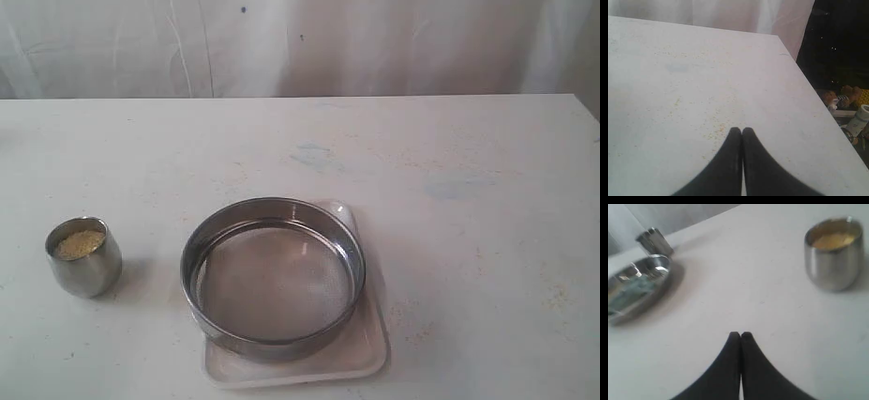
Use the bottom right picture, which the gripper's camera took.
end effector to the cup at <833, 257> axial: 14 cm
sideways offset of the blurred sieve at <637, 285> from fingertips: left 24 cm
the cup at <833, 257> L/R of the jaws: right
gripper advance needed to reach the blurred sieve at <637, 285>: 36 cm
